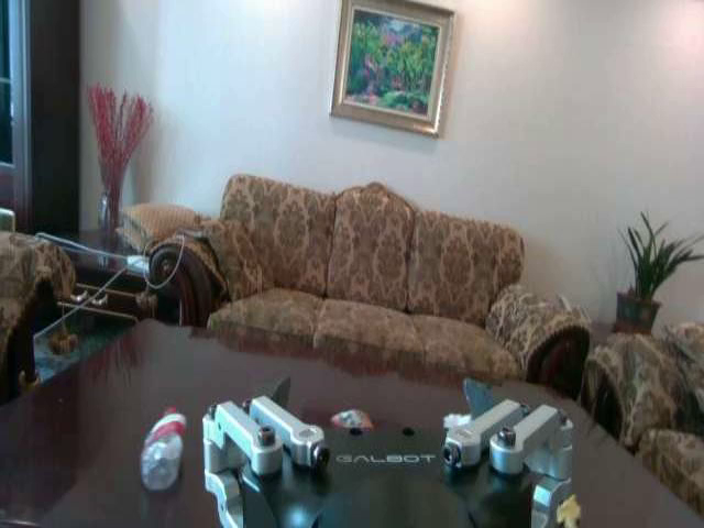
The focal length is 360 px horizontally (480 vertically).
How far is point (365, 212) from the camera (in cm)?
245.8
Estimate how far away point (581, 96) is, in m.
2.631
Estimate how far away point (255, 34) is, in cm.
258.9
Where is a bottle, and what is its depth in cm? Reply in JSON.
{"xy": [160, 461], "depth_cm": 69.1}
